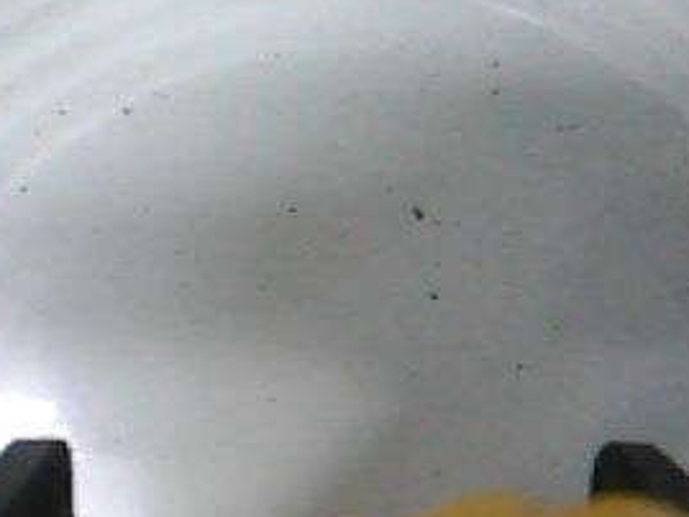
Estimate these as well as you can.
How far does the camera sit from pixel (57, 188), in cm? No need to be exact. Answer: It's about 17 cm away.
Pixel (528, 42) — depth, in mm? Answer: The camera is 169 mm from pixel (528, 42).
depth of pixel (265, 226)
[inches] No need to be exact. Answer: Roughly 7 in.
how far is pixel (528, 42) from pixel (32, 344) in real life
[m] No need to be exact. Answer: They're about 0.08 m apart.
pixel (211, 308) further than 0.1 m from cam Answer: Yes.
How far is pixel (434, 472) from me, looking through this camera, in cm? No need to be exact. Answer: Somewhere near 19 cm.
